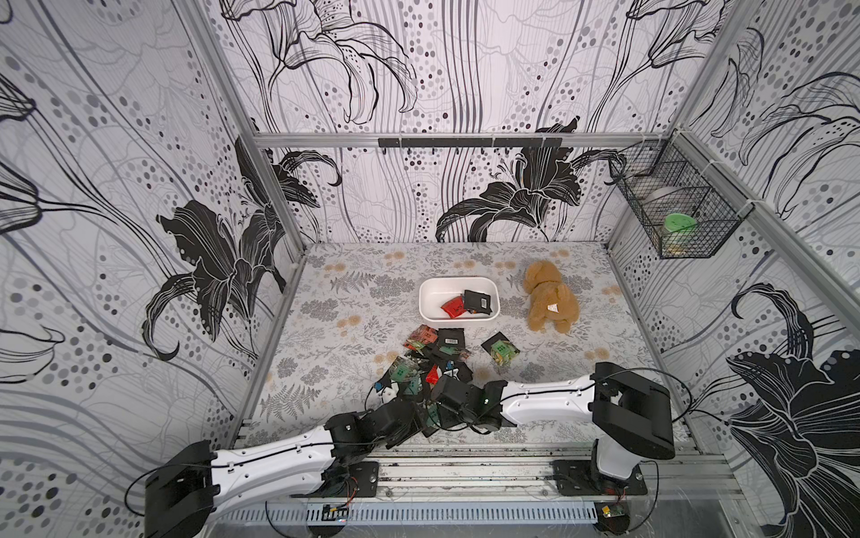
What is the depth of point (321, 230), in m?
1.22
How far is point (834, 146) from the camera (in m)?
0.57
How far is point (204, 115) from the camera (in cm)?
76.9
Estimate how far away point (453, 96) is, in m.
0.87
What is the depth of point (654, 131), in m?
0.94
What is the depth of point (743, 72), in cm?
73.8
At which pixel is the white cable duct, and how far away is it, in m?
(225, 515), 0.719 m
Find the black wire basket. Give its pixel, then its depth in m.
(687, 209), 0.913 m
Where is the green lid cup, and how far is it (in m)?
(677, 232), 0.729 m
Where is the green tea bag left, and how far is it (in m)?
(404, 370), 0.917 m
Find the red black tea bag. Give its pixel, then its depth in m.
(423, 336), 0.968 m
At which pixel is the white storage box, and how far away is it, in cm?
(433, 292), 107.3 cm
